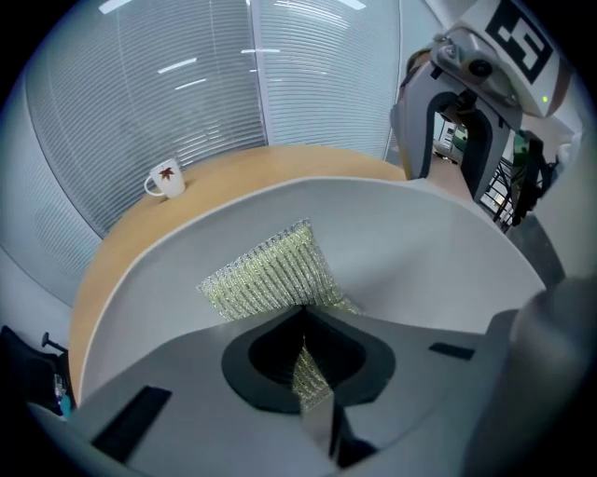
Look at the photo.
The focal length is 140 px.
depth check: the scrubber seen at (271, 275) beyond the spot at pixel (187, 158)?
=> no
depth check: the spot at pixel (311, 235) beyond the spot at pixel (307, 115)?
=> no
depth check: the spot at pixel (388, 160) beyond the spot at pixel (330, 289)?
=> yes
